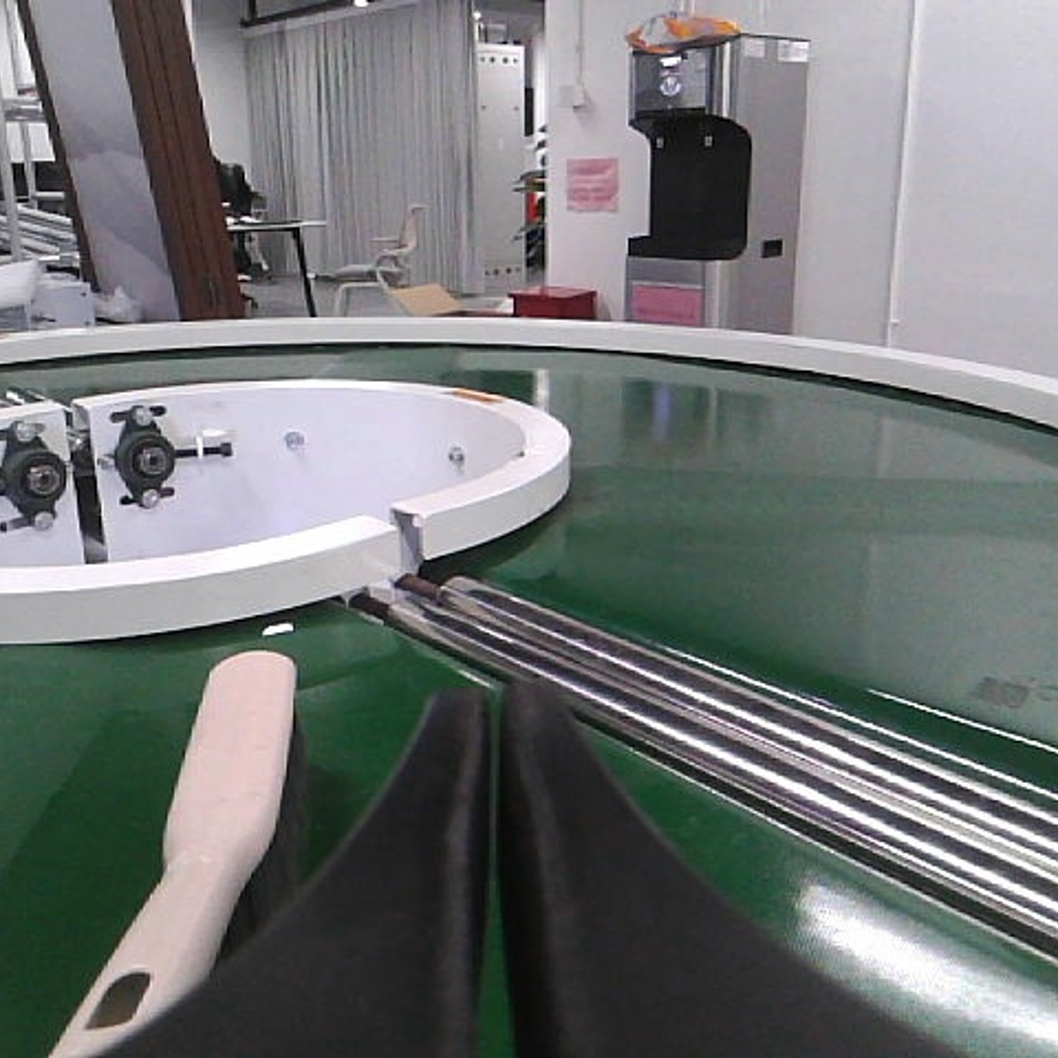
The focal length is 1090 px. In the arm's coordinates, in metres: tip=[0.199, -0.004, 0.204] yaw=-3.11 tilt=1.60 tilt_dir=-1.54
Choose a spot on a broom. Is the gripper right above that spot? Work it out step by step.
Broom: at (219, 805)
Spot straight below the gripper: below the picture
Offset right in the picture ~ -0.088 m
Offset up in the picture ~ 0.205 m
Picture right, in the arm's axes = (cos(yaw), sin(yaw)) = (cos(-3.11), sin(-3.11)) = (-1.000, -0.032)
Picture up, in the arm's axes = (-sin(yaw), cos(yaw)) = (0.032, -1.000)
Move = offset right * picture right + offset up * picture up = -0.088 * (-1.000, -0.032) + 0.205 * (0.032, -1.000) = (0.095, -0.202) m
Target = tip + move = (0.199, -0.004) + (0.095, -0.202) = (0.294, -0.206) m
Distance to move = sqrt(0.095**2 + (-0.202)**2) = 0.223 m
Lined up (within 0.02 m)? 0.223 >= 0.02, so no
